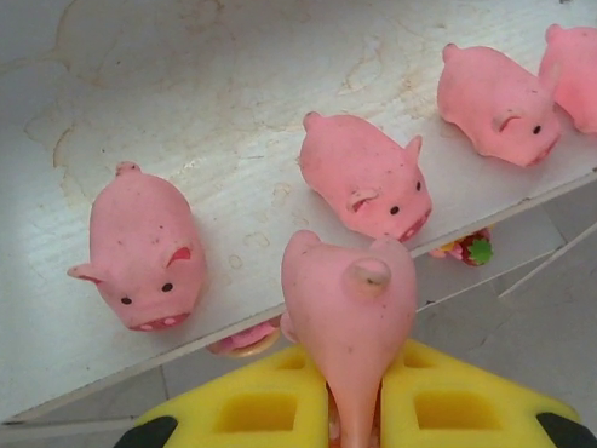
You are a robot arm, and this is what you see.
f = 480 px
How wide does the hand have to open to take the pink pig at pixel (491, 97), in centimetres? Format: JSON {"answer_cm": 3.1}
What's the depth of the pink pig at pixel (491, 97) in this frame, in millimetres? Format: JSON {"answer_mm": 157}
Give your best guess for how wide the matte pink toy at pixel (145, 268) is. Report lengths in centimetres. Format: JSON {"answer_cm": 3.7}
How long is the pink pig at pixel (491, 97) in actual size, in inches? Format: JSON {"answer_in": 1.8}
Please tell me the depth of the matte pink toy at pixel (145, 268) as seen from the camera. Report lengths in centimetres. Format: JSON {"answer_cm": 13.2}
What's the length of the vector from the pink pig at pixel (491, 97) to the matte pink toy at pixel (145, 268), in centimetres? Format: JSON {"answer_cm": 11.8}
